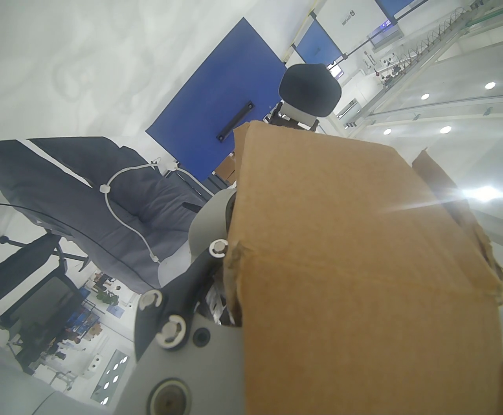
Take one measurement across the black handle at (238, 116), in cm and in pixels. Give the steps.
True span ≈ 13.8 cm
Opposite edges: (218, 140), (252, 102)
Apparent span = √((252 - 218)² + (140 - 102)²) = 51 px
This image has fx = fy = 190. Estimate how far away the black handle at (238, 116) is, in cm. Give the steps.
Depth = focal length × true span / apparent span = 190 × 13.8 / 51 = 51.4 cm
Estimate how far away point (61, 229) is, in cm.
54.7
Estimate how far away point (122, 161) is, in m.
0.623
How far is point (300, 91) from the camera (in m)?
0.181
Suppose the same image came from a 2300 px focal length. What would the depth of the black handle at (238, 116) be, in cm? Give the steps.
Depth = focal length × true span / apparent span = 2300 × 13.8 / 51 = 622.4 cm
